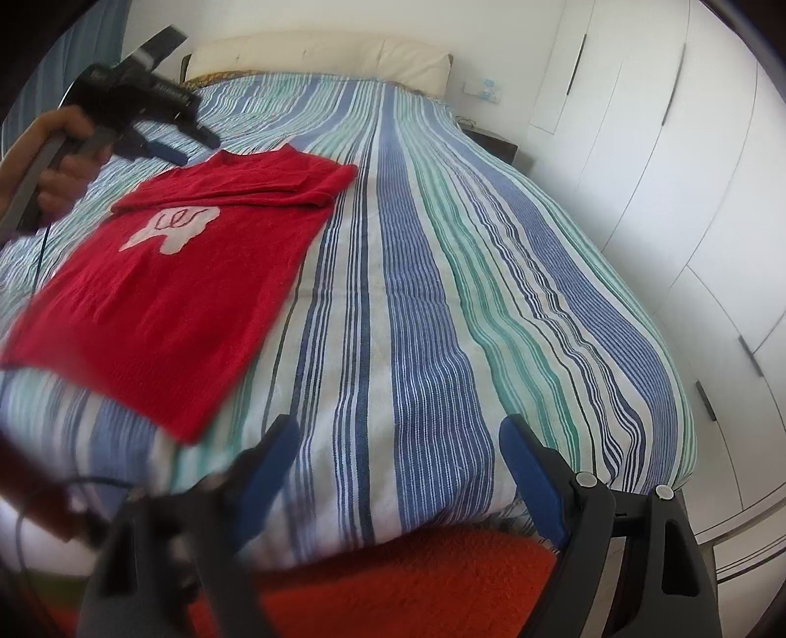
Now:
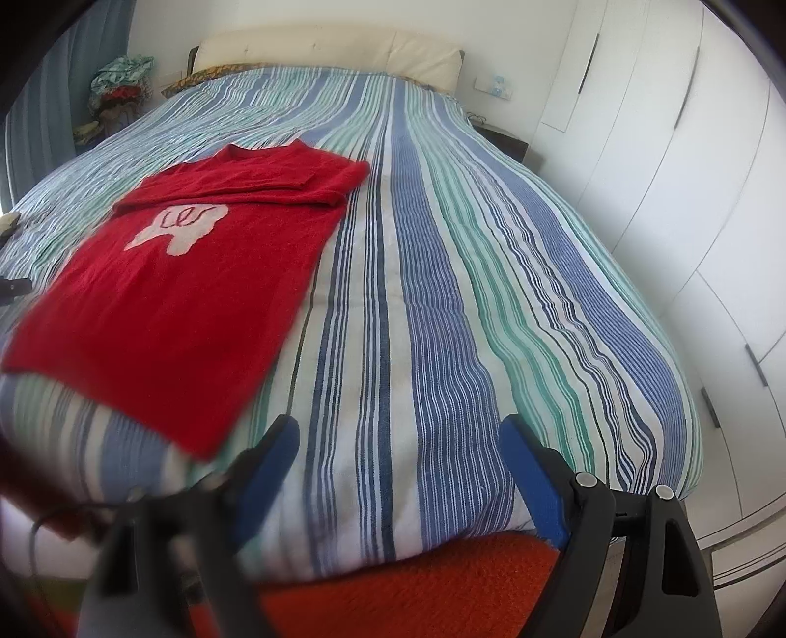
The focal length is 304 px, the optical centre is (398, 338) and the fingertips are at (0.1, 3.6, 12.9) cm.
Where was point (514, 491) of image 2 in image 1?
[494, 474]
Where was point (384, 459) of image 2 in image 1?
[361, 439]
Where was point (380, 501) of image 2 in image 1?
[357, 480]
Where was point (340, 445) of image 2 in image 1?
[318, 427]
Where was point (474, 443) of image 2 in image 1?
[452, 424]
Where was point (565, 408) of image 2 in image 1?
[547, 391]
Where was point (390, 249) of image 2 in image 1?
[374, 245]
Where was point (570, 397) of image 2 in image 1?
[551, 381]
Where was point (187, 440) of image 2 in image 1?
[174, 425]
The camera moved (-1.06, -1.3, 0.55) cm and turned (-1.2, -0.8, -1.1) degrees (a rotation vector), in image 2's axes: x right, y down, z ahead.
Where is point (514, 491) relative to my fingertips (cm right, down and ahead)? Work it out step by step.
Same point in image 1: (494, 474)
Lens distortion: too large to triangulate
Depth ≈ 14.1 cm
Right of the camera ≈ 6.3 cm
Down from the camera ≈ 8.3 cm
From the fingertips = (right, down, depth) - fingertips = (6.3, 8.3, 14.1) - (0.1, 3.6, 12.9) = (6.2, 4.7, 1.2) cm
Between the fingers? no
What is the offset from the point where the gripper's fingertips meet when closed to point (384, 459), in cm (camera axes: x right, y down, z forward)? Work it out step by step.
Same point in image 1: (361, 439)
Lens distortion: too large to triangulate
Depth ≈ 15.0 cm
Right of the camera ≈ -0.7 cm
Down from the camera ≈ 6.3 cm
From the fingertips = (right, down, depth) - fingertips = (-0.7, 6.3, 15.0) - (0.1, 3.6, 12.9) = (-0.8, 2.7, 2.1) cm
Between the fingers? no
